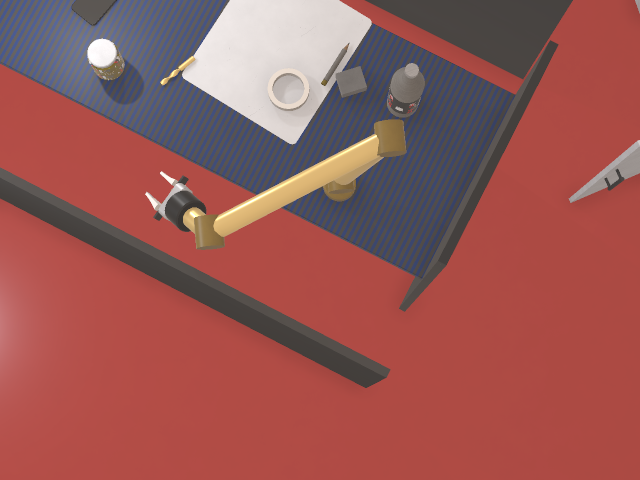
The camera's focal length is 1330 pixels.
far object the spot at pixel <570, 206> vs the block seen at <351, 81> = spot at pixel <570, 206>
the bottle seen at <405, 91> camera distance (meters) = 2.98
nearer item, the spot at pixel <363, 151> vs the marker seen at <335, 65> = spot at pixel <363, 151>
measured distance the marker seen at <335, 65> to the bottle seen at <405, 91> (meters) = 0.27
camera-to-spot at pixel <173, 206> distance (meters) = 2.80
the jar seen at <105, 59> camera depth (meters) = 3.08
